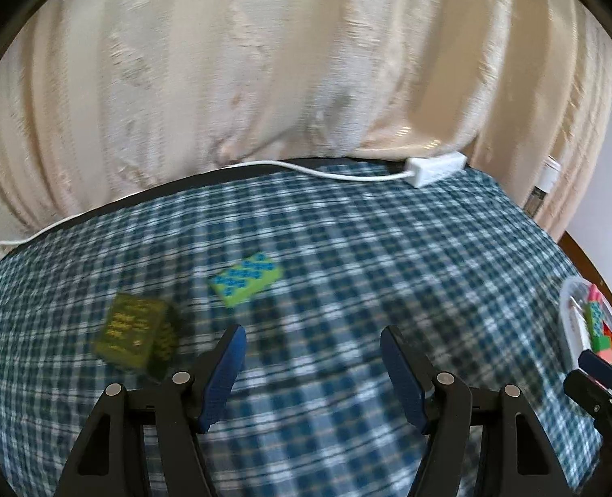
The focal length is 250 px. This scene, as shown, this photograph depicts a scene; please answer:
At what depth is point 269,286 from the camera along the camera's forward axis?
0.753 feet

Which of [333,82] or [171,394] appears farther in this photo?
[333,82]

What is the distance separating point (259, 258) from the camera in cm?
23.6

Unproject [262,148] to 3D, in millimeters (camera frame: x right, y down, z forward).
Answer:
(-72, -164, 384)

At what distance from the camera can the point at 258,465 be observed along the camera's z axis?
0.384 feet

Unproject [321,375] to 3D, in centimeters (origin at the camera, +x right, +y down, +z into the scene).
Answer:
(1.1, 9.5, 17.0)

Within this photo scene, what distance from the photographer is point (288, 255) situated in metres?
0.260

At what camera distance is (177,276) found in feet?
0.765

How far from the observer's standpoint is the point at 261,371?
0.170 metres

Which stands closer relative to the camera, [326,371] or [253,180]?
[326,371]

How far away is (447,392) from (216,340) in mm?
177

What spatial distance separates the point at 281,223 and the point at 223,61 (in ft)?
0.811

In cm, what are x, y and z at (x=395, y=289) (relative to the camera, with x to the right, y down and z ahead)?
(8.7, 3.9, 23.0)

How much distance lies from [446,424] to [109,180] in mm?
487

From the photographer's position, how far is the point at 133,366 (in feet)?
0.435

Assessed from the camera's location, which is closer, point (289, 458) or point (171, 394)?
point (171, 394)

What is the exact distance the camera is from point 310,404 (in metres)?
0.153

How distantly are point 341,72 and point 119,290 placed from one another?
36.7cm

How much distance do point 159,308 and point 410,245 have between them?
0.877 feet

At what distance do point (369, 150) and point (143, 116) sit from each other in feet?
1.216

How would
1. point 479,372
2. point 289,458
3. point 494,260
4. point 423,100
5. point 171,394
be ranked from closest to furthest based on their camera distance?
point 171,394 → point 289,458 → point 479,372 → point 494,260 → point 423,100

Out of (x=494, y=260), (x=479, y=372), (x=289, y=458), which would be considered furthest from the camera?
(x=494, y=260)

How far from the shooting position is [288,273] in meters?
0.242
